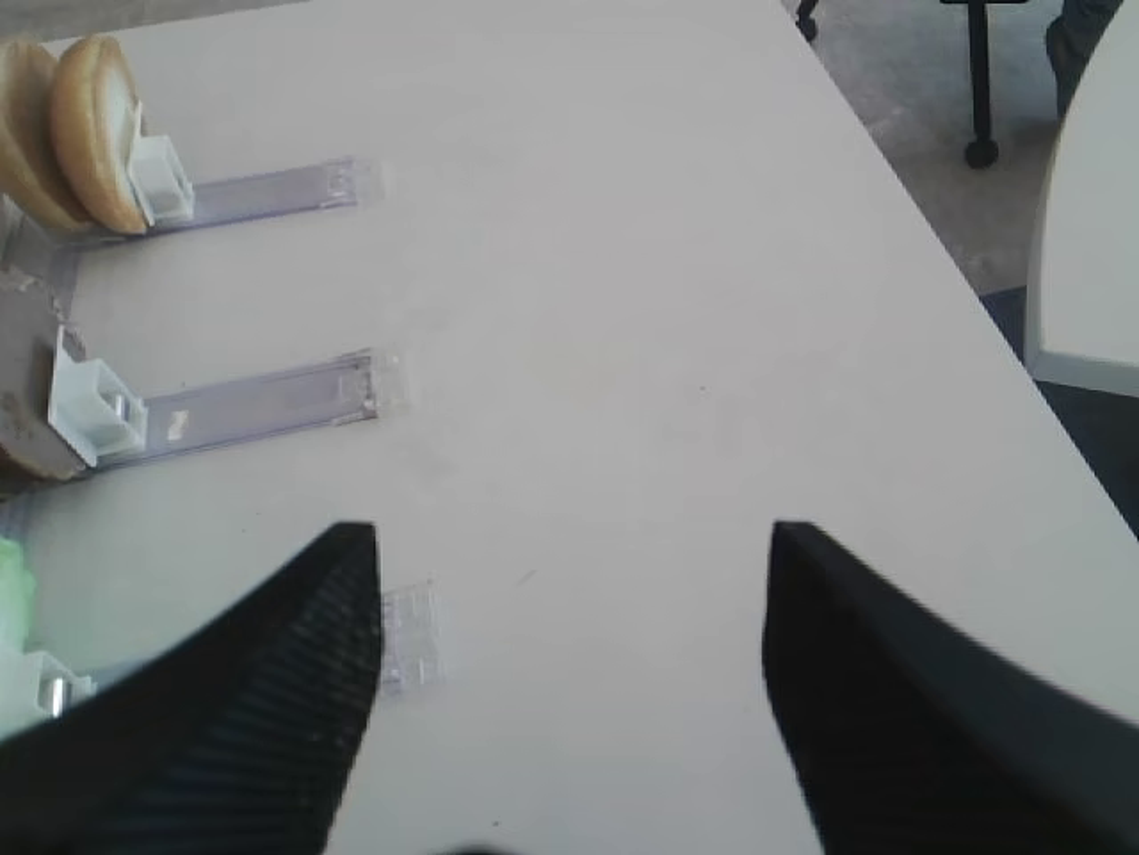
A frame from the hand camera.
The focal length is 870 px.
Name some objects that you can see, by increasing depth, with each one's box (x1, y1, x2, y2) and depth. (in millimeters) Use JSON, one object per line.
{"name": "white plastic clip", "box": [0, 648, 96, 739], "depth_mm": 281}
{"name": "clear plastic strip", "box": [89, 582, 445, 700], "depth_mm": 321}
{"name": "white plastic clip", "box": [48, 328, 148, 467], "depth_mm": 356}
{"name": "clear plastic strip", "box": [0, 493, 34, 543], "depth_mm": 367}
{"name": "bread bun", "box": [50, 36, 148, 233], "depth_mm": 396}
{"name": "clear plastic strip", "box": [96, 349, 406, 472], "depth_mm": 402}
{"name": "bread bun", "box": [0, 39, 91, 232], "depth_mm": 404}
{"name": "white plastic clip", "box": [126, 102, 194, 226], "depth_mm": 463}
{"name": "clear plastic strip", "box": [0, 157, 370, 317], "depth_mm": 490}
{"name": "black chair base", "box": [796, 0, 1027, 169], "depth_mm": 1669}

